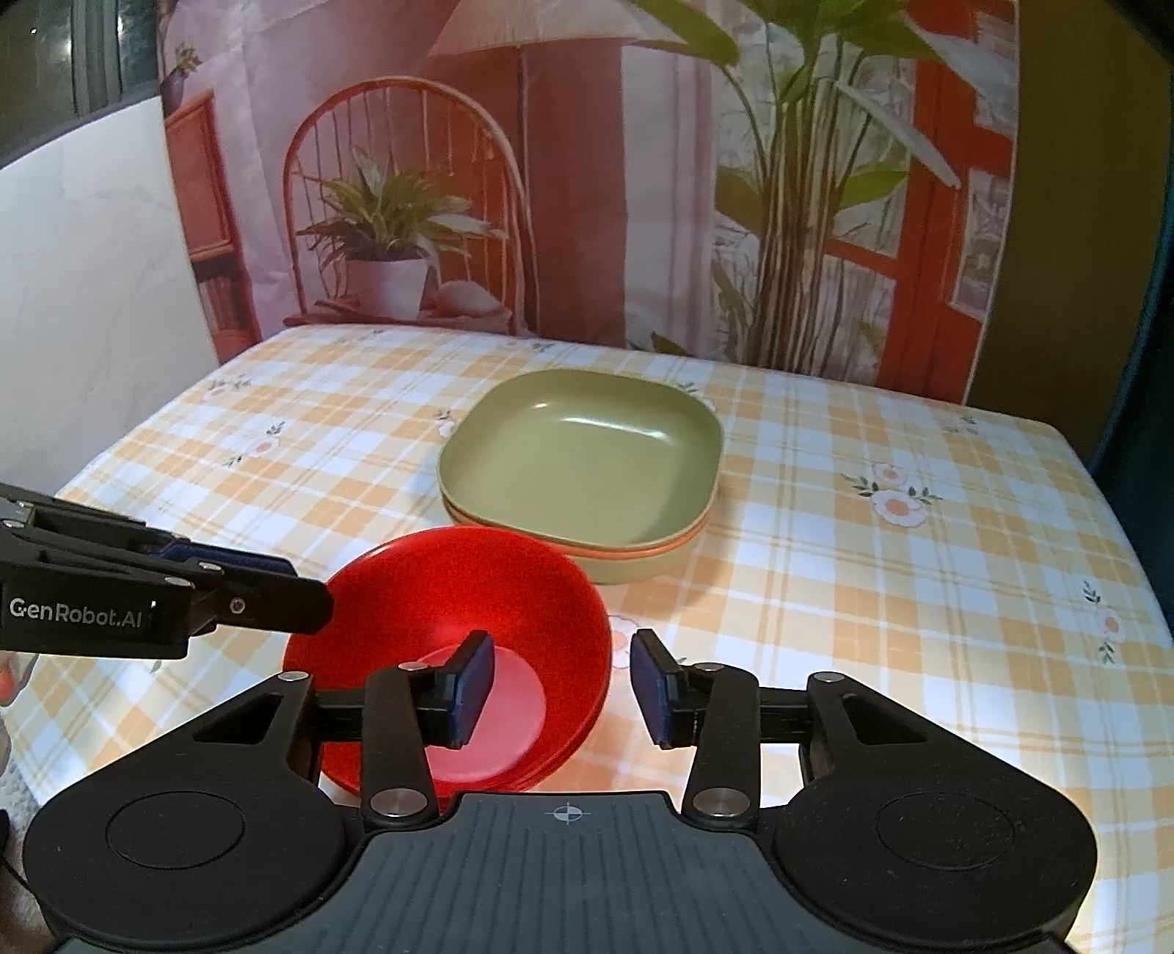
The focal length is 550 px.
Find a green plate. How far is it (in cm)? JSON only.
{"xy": [580, 459], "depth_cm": 33.8}
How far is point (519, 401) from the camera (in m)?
0.36
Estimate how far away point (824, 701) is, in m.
0.08
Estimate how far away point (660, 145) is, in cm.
45.2
